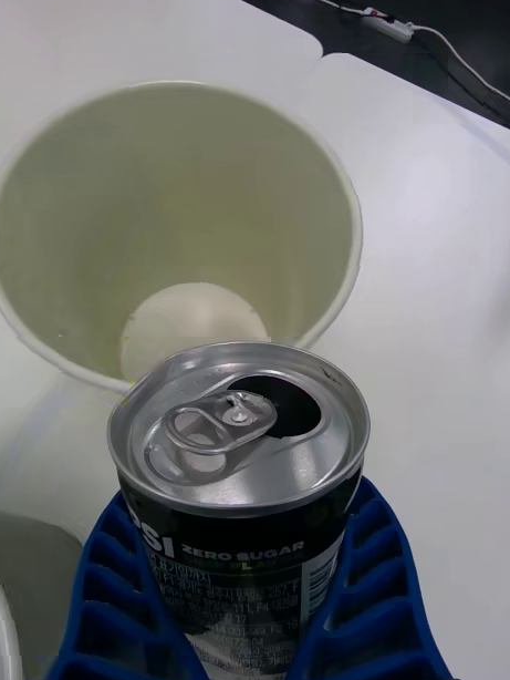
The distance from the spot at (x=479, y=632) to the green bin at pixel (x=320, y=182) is 40.0 cm.
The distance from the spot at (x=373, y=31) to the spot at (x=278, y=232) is 204.2 cm.
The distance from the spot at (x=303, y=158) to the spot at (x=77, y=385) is 30.0 cm.
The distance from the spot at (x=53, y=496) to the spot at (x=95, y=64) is 54.7 cm.
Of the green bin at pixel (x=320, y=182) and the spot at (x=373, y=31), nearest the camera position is the green bin at pixel (x=320, y=182).
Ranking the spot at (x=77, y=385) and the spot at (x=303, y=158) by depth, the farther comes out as the spot at (x=77, y=385).
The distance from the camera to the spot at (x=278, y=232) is 34.3 cm.
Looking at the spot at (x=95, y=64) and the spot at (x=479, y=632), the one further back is the spot at (x=95, y=64).
